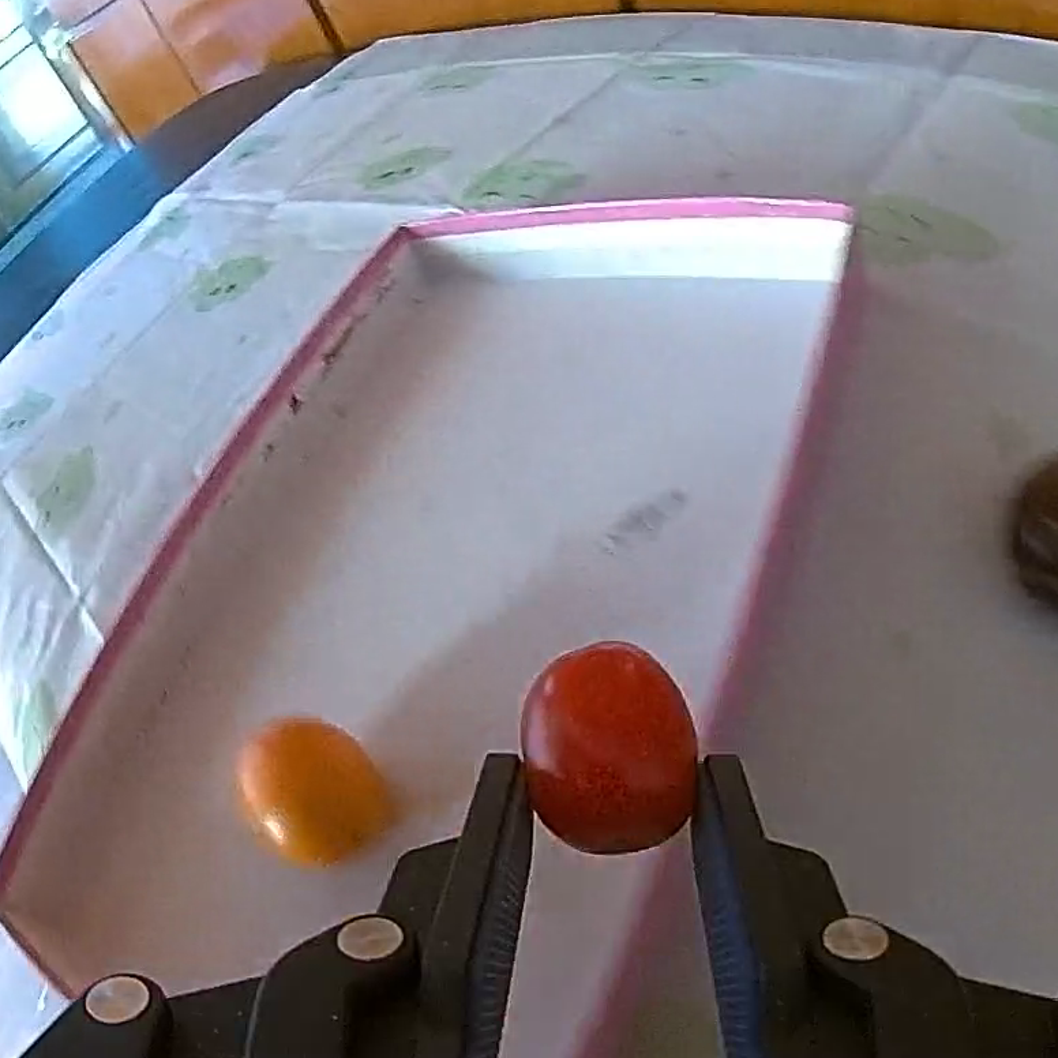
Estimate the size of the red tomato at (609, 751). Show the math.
Physical size: about 3.1 cm
Edge pixels: (591, 644), (628, 854)
Apparent size = sqrt((628 - 591)^2 + (854 - 644)^2) = 213 px
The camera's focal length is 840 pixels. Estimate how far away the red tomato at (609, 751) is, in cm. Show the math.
Distance = focal length * physical size / apparent size = 840 * 3.1 / 213 = 12.2 cm
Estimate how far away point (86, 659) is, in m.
0.274
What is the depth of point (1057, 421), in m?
0.213
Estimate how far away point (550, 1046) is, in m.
0.158
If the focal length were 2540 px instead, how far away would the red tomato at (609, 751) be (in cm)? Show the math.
Distance = focal length * physical size / apparent size = 2540 * 3.1 / 213 = 37.0 cm
